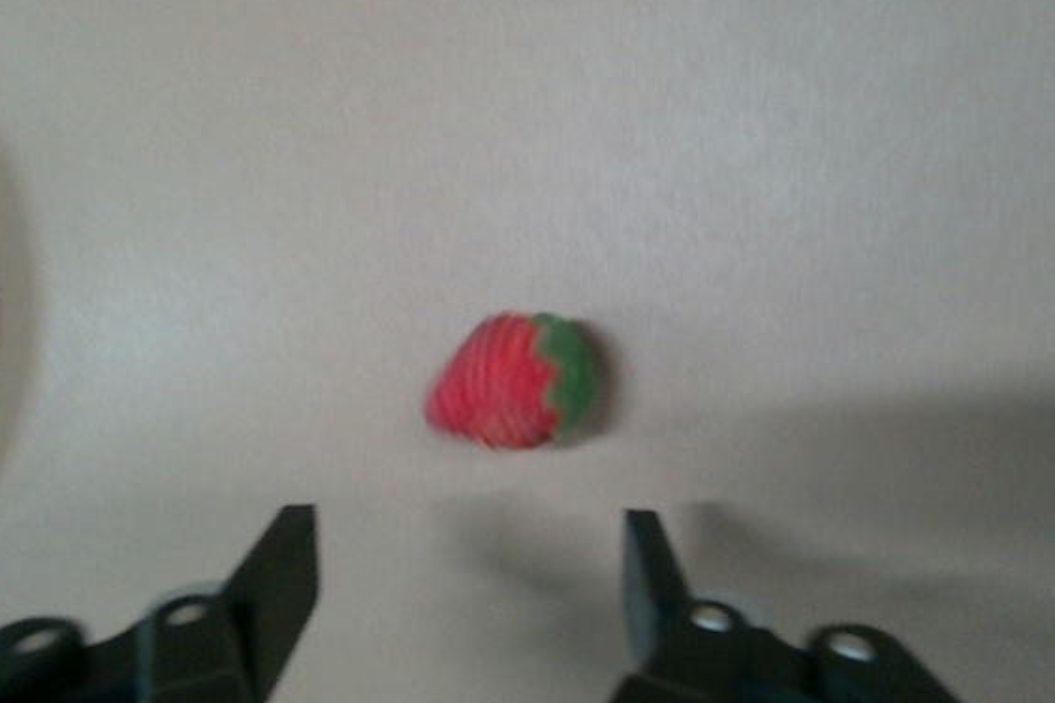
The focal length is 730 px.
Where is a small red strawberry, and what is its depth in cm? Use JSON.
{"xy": [519, 384], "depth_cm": 17.3}
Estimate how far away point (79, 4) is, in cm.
26.9
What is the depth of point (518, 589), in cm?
19.1
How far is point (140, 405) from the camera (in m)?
0.25
